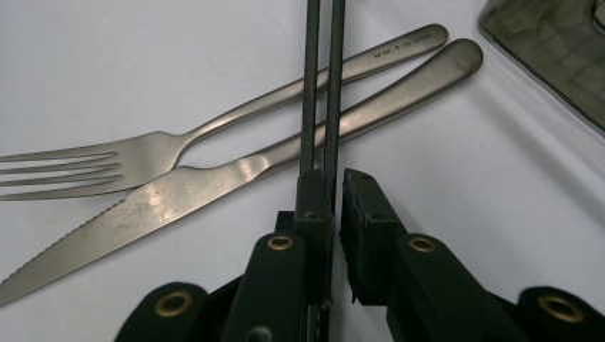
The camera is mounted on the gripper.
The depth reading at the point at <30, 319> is 11.4 centimetres.
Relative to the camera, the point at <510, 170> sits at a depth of 12.0 centimetres.
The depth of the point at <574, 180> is 11.7 centimetres.
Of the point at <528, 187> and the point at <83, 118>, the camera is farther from the point at <83, 118>.
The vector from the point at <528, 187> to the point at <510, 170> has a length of 0.9 centimetres.
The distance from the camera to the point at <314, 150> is 11.6 centimetres.
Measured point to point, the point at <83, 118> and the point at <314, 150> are 11.1 centimetres apart.
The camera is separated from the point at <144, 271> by 11.7 centimetres.
